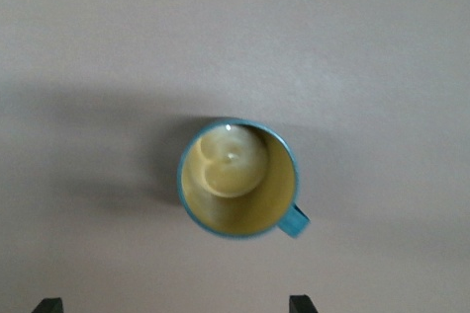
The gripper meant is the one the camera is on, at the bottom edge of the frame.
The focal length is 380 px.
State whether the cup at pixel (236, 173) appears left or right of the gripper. To grasp the cup at pixel (236, 173), the jaws have to slide right.
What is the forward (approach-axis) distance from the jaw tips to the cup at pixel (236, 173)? Looking down the gripper's axis, the fingertips are behind the cup at pixel (236, 173) by 7.5 inches.
